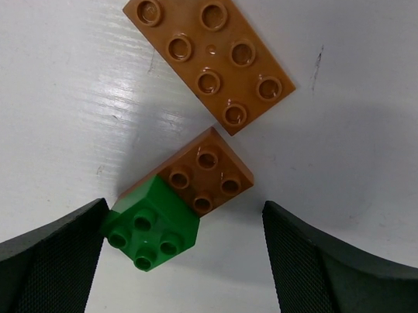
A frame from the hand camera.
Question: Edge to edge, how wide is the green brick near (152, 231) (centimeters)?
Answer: 3.5 cm.

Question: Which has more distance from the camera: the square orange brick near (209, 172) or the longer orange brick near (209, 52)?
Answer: The square orange brick.

